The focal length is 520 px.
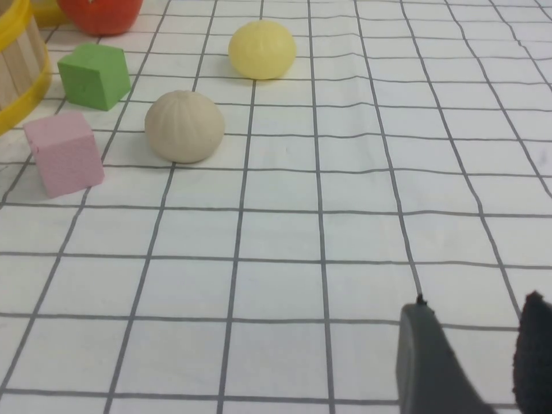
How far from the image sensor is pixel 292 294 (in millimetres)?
270

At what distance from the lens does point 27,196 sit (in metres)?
0.323

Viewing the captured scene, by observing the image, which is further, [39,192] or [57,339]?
[39,192]

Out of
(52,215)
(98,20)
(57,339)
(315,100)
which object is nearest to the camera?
(57,339)

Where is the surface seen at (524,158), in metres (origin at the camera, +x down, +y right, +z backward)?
(-0.033, 0.169, -0.358)

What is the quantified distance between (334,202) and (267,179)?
0.155 ft

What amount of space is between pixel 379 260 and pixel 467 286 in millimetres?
47

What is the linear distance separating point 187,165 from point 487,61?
28.6 centimetres

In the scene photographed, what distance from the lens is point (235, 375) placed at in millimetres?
236

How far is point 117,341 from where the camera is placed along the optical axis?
248 mm

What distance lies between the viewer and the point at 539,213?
0.318m

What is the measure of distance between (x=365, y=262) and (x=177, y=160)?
0.463 feet

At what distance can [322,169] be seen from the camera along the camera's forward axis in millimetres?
347

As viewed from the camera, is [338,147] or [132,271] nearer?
[132,271]

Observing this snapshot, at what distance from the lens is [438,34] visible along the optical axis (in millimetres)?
501

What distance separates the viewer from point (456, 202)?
32.4cm

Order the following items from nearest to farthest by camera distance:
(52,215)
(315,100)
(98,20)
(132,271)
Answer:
(132,271) < (52,215) < (315,100) < (98,20)

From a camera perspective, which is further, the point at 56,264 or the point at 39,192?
the point at 39,192

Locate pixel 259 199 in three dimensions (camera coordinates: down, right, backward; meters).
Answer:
(-0.004, -0.010, -0.324)

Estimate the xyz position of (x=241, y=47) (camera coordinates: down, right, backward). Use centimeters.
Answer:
(-12.5, -2.7, -41.3)

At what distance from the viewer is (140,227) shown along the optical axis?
1.000 ft

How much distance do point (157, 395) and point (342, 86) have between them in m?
0.290

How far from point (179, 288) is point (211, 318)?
0.026 meters
